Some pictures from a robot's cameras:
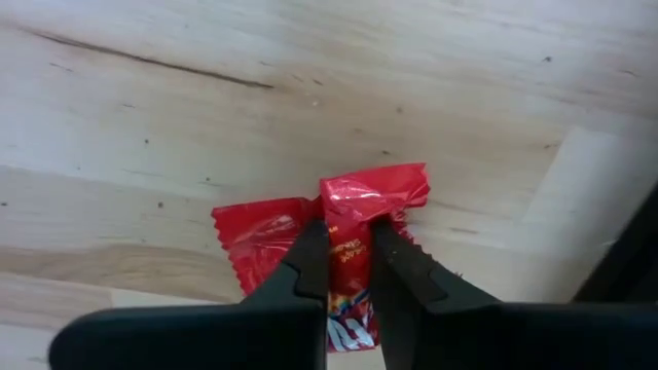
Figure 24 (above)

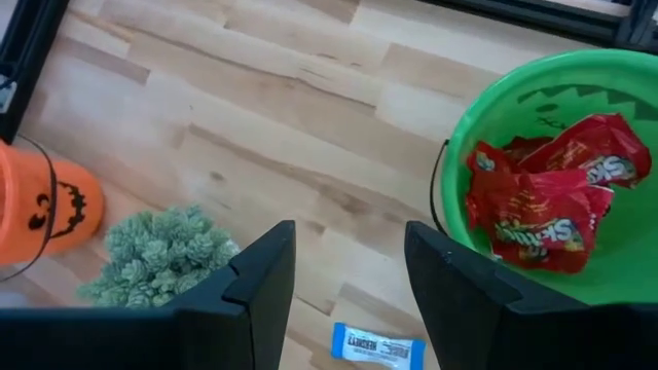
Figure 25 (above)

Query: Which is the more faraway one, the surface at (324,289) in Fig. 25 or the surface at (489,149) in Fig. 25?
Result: the surface at (324,289) in Fig. 25
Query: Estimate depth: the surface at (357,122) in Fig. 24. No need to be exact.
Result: about 8 centimeters
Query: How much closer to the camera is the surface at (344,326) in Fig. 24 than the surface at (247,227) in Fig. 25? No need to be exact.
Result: 31 centimeters
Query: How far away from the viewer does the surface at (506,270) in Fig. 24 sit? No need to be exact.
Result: about 10 centimeters
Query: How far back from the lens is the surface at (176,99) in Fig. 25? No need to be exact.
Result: about 44 centimeters
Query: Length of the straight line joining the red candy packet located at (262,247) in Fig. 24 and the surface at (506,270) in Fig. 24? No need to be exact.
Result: about 7 centimeters
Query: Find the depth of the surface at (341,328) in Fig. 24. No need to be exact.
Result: about 9 centimeters
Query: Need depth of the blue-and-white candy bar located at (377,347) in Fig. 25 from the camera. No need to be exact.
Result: about 33 centimeters
